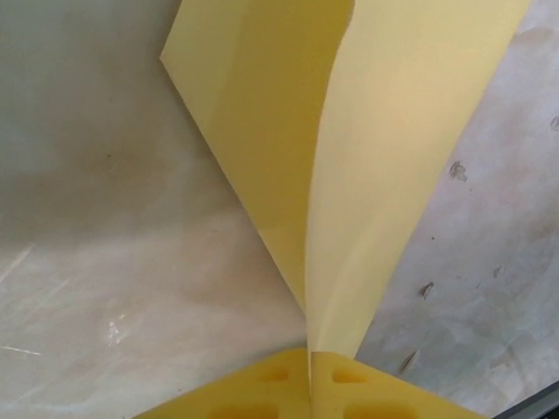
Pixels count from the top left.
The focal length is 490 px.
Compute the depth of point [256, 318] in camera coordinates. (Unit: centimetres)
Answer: 14.2 cm
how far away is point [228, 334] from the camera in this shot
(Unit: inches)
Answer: 5.5 in
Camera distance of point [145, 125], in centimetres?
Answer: 9.4 cm
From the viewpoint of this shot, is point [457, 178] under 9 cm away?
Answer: no
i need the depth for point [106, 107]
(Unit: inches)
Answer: 3.5 in
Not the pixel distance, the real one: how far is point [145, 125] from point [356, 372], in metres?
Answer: 0.059 m
